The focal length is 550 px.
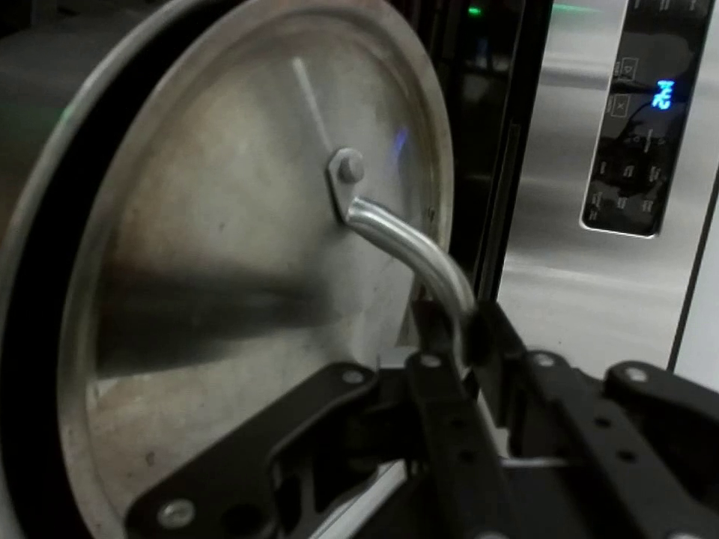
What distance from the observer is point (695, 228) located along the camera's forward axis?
1.625 ft

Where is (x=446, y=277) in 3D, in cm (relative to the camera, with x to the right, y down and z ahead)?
(2.6, 0.2, 16.4)

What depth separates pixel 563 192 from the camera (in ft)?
1.735

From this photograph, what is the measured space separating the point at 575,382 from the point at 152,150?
0.348ft

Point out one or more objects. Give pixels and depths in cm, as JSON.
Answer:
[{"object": "steel lid", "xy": [234, 203], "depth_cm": 14.6}]

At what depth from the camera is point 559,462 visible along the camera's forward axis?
0.315 feet

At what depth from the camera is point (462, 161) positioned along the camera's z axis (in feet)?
1.832

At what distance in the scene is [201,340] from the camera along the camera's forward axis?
0.494 ft

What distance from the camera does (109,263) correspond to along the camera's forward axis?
0.124 meters

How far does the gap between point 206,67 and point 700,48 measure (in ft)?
1.655

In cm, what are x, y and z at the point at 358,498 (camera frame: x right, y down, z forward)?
(0.0, 5.0, 11.9)

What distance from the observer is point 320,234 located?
17.3 centimetres

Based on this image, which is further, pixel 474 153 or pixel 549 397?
pixel 474 153

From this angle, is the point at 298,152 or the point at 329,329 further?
the point at 329,329

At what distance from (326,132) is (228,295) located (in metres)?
0.057

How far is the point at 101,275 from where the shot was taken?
0.123 meters

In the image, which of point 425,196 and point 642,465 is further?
point 425,196

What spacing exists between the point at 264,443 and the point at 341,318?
0.098 meters
